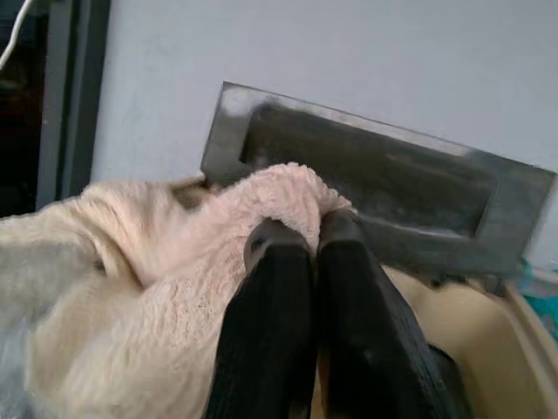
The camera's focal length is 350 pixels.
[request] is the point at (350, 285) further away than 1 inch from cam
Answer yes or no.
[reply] Yes
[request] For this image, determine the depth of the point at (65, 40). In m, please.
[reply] 0.59 meters
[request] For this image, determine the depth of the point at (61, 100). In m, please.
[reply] 0.64 meters
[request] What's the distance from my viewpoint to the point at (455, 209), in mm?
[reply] 418 millimeters
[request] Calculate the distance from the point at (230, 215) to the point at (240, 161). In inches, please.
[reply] 16 inches
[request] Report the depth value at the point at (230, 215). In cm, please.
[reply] 10 centimeters
